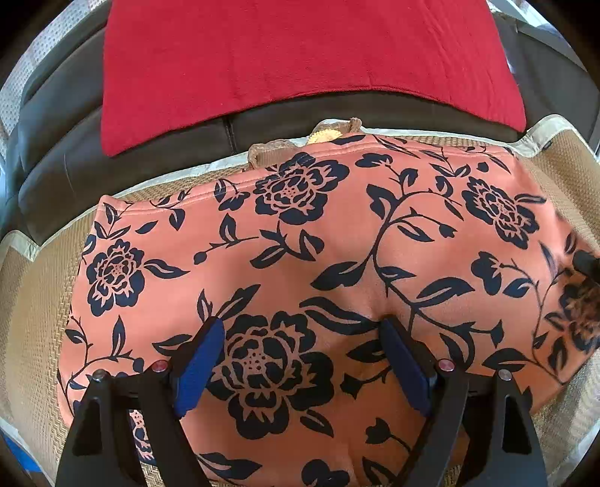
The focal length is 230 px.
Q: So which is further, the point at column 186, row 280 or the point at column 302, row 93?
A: the point at column 302, row 93
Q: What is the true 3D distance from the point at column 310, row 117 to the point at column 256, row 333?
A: 28.9 centimeters
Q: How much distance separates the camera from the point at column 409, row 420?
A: 8.4 centimeters
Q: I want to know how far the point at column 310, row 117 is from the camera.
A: 28.1 centimeters
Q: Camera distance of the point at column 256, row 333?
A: 12.1 centimeters
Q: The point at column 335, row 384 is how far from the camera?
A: 10.2 centimeters
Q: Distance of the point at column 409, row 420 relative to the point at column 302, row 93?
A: 34.9 centimeters
